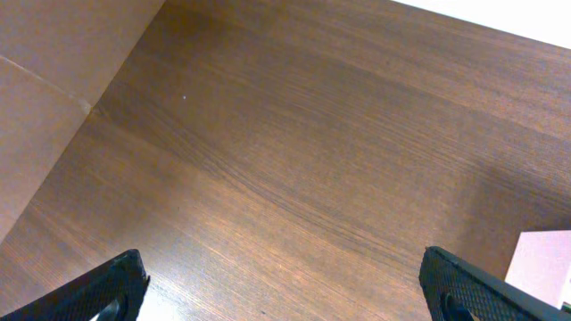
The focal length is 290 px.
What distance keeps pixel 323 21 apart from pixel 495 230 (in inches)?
17.35

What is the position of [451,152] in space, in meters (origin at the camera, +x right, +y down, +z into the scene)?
(0.246, -0.013, 0.433)

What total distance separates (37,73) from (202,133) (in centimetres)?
27.5

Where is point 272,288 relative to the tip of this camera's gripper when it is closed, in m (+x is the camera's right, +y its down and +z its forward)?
(-0.020, 0.152, 0.327)

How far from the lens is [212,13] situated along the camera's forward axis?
58.9 centimetres

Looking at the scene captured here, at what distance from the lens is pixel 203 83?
0.544 m

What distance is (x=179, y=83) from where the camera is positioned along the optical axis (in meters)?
0.554

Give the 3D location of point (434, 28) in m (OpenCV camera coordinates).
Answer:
(0.254, -0.228, 0.494)

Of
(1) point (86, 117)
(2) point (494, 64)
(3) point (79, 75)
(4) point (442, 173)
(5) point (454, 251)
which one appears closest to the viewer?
(5) point (454, 251)

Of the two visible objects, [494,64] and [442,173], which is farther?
[494,64]

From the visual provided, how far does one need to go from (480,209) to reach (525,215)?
5.7 cm

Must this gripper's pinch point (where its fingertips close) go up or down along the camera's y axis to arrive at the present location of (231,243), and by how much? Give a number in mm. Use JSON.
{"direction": "down", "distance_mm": 95}

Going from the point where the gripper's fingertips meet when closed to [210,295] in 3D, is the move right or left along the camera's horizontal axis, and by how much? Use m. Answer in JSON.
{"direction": "left", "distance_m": 0.115}

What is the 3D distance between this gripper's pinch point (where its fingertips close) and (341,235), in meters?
0.349

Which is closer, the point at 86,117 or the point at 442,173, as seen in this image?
the point at 442,173

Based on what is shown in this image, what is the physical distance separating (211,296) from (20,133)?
41.8 centimetres

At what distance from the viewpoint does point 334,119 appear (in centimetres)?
47.9

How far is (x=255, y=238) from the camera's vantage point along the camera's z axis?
0.447 m

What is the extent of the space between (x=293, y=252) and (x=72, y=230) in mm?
396

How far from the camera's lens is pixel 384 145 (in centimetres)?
45.3

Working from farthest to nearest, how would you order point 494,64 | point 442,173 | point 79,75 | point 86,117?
point 86,117, point 79,75, point 494,64, point 442,173

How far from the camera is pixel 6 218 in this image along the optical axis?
51.6cm

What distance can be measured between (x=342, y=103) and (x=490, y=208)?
0.869ft

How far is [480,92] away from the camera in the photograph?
0.450 meters

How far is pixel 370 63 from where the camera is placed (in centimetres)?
49.6

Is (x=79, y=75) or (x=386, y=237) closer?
(x=386, y=237)

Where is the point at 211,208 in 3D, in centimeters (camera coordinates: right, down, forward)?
(-12.4, 7.6, 47.3)
